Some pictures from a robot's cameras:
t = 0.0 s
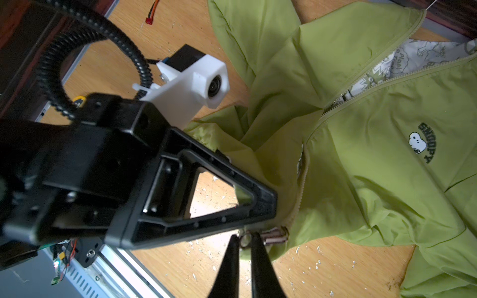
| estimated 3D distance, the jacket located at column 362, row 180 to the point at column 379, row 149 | 2 inches |
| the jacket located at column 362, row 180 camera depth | 11 inches |
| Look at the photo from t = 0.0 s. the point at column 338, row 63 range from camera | 12 inches |
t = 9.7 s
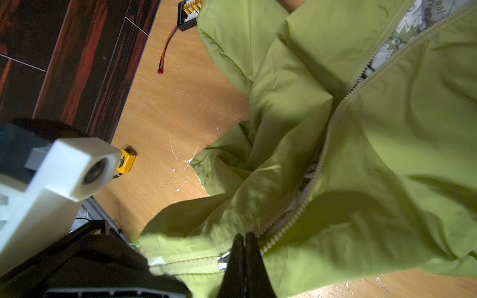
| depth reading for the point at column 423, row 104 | 8 inches |
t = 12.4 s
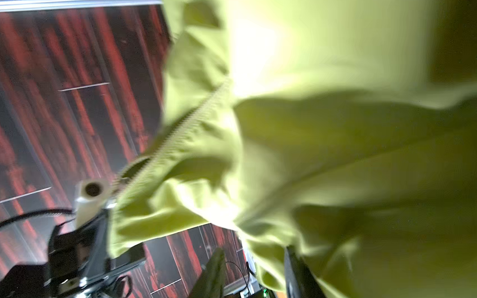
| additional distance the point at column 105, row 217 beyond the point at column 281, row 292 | 7 inches |
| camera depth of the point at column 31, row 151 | 21 inches |
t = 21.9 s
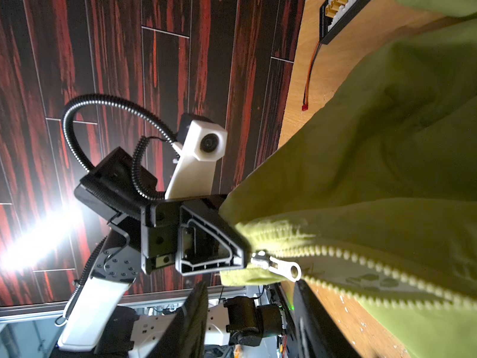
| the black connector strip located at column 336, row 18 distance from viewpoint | 13 inches |
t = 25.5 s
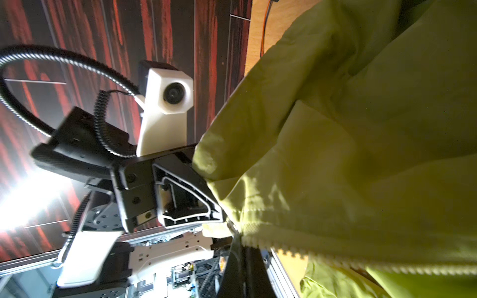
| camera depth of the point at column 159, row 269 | 16 inches |
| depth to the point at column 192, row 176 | 5 inches |
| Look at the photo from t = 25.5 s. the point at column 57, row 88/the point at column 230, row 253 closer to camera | the point at column 230, row 253 |
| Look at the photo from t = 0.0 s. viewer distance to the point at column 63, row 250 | 15 inches |
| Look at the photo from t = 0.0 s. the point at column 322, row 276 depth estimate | 12 inches |
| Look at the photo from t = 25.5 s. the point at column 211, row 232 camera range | 8 inches |
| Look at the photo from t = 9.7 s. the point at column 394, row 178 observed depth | 8 inches |
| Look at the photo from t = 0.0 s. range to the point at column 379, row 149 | 11 inches |
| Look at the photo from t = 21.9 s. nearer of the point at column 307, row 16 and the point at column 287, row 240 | the point at column 287, row 240 |
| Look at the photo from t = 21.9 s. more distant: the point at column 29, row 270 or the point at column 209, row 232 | the point at column 29, row 270 |
